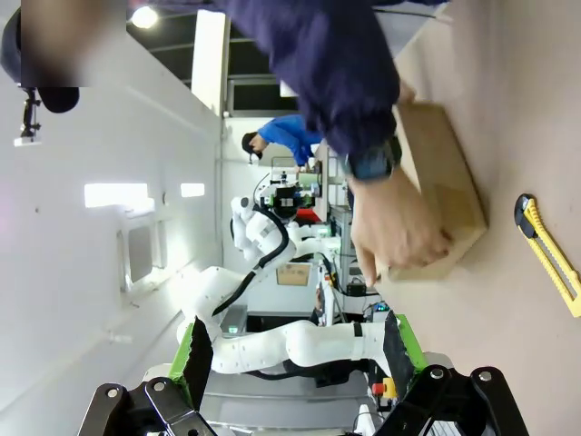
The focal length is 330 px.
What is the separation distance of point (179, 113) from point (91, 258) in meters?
2.46

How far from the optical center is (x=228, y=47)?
590.6 cm

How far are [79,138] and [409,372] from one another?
2.52 metres

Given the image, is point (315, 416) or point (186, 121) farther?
point (186, 121)

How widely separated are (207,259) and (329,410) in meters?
3.04

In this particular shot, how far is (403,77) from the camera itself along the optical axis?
0.65m

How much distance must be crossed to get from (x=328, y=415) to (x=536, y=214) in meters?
4.01

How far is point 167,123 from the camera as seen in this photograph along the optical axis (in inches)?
140.89

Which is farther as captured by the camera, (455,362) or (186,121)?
(186,121)

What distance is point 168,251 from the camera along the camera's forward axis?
12.094ft

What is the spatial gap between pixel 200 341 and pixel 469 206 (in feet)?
1.22

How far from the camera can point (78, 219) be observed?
202.4 cm

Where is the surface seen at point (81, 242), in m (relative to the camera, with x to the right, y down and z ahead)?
(-1.505, 0.121, 2.044)

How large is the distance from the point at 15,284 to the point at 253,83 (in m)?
5.68

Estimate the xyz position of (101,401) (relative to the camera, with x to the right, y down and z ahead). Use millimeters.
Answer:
(-61, 56, 83)

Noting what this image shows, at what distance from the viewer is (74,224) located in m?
1.98

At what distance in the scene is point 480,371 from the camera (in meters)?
0.09

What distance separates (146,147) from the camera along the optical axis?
3.10 metres

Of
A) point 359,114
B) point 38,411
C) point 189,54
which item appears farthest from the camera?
point 189,54

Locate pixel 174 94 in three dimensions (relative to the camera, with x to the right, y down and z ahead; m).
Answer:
(-1.439, -1.612, 3.712)

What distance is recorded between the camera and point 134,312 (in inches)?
110.72

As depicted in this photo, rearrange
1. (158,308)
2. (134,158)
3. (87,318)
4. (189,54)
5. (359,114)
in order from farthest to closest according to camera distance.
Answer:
(189,54) > (158,308) > (134,158) > (87,318) > (359,114)

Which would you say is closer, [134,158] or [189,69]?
[134,158]
